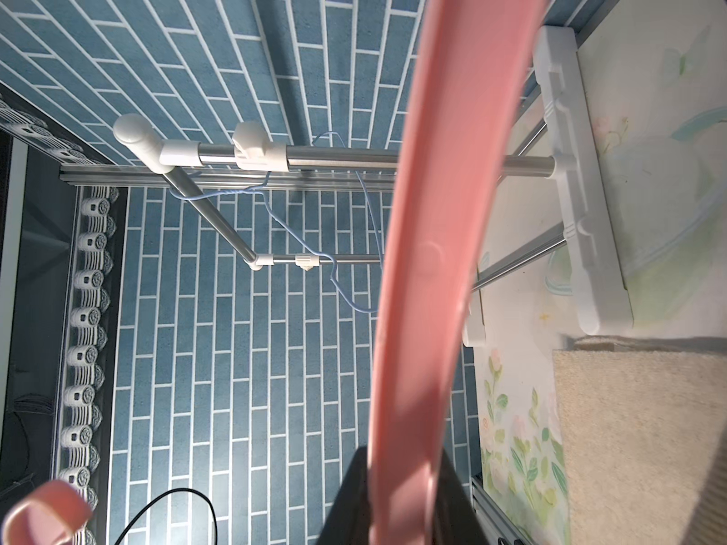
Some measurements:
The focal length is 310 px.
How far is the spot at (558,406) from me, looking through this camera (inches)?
15.5
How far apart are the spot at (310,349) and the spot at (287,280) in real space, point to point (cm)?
16.7
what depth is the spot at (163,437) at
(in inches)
28.2
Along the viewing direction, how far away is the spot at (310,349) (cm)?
76.4
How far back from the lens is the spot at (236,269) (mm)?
779
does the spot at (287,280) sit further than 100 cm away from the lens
nope
